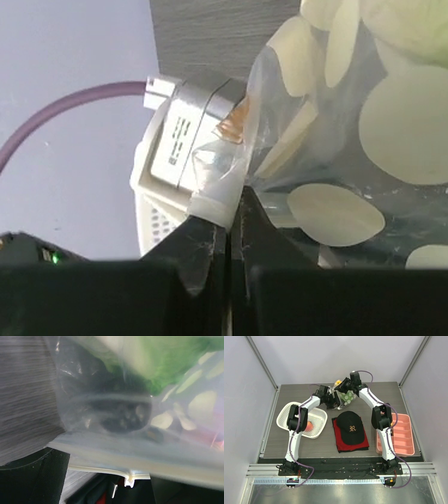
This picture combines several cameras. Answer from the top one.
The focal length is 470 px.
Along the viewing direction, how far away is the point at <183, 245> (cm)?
roughly 9.2 centimetres

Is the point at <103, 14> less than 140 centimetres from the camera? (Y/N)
Y

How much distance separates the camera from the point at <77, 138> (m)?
roughly 0.695 metres

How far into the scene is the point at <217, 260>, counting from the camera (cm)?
roughly 8.7 centimetres

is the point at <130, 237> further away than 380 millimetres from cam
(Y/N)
Y

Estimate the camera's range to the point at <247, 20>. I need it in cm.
roughly 40.9 centimetres

